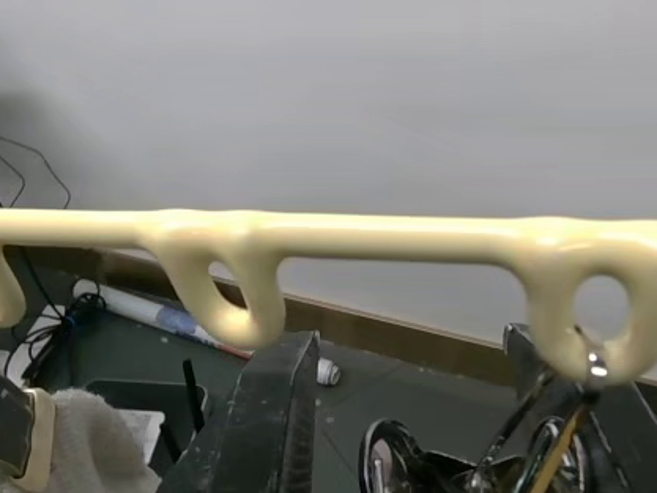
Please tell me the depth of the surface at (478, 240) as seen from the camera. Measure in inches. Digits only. 2.4
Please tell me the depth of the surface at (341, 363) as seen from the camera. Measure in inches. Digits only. 44.2
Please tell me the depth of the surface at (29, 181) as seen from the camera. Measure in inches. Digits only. 46.1
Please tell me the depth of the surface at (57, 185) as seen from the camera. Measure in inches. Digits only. 45.4
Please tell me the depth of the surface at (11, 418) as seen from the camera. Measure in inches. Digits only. 5.2
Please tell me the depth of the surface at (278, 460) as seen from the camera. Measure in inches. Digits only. 2.6
